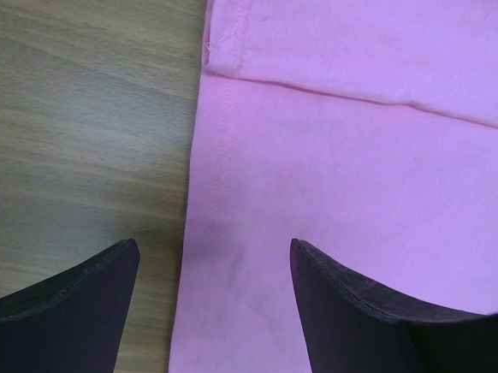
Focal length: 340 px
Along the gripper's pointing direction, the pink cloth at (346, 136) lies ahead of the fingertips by 0.076 m.
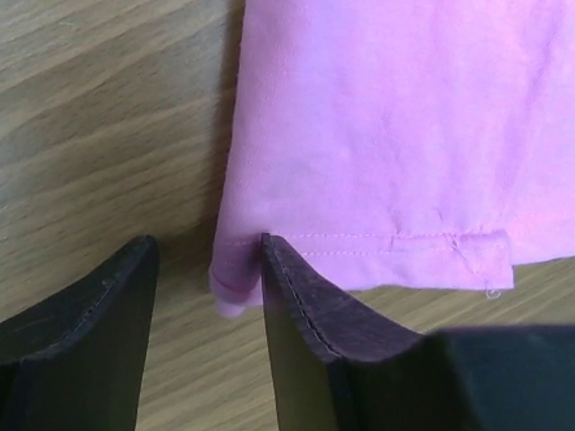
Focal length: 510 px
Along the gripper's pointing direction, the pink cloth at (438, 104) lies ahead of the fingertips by 0.032 m.
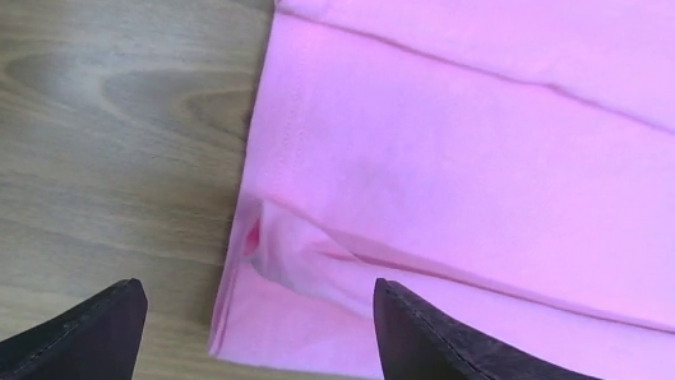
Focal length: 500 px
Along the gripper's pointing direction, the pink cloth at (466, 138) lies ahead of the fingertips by 0.089 m.
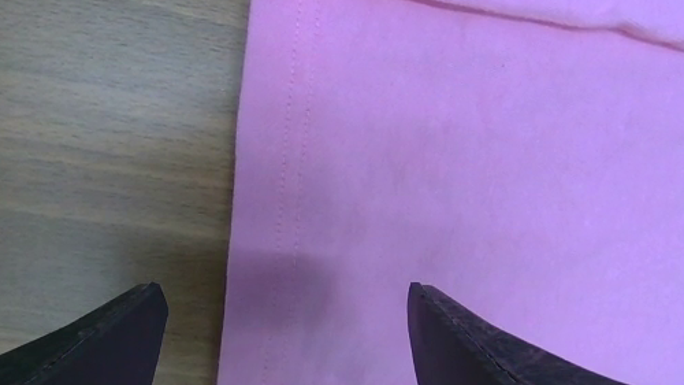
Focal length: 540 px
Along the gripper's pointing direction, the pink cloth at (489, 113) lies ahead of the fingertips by 0.065 m.
